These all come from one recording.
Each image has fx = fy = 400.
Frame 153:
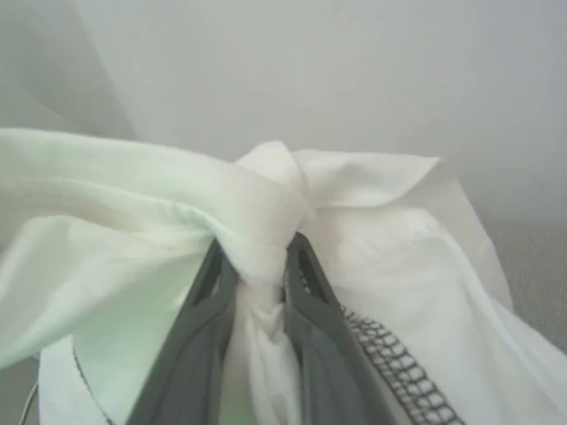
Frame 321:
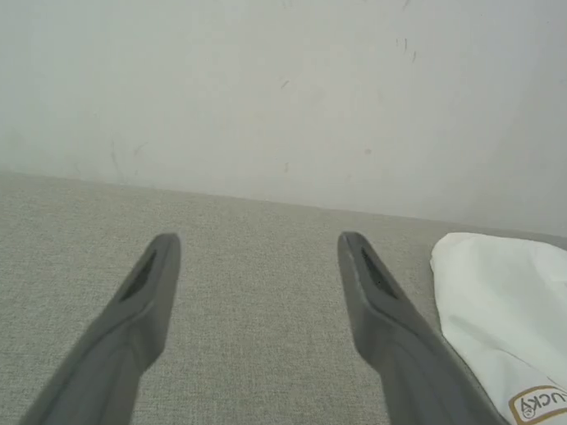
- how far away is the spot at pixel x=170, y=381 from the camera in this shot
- 9.4 in
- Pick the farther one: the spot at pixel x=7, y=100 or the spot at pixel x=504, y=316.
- the spot at pixel x=7, y=100
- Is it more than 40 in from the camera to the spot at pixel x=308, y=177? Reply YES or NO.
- NO
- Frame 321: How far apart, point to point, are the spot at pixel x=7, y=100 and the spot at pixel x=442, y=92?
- 24.9 in
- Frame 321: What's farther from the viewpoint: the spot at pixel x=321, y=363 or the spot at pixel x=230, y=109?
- the spot at pixel x=230, y=109
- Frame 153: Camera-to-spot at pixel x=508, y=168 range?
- 18.9 in
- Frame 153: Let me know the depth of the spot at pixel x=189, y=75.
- 24.3 in
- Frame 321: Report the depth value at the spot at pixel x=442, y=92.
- 24.0 in
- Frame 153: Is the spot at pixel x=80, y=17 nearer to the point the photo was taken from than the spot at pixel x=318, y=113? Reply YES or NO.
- NO
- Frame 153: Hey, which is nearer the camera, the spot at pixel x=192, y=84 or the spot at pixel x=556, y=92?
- the spot at pixel x=556, y=92
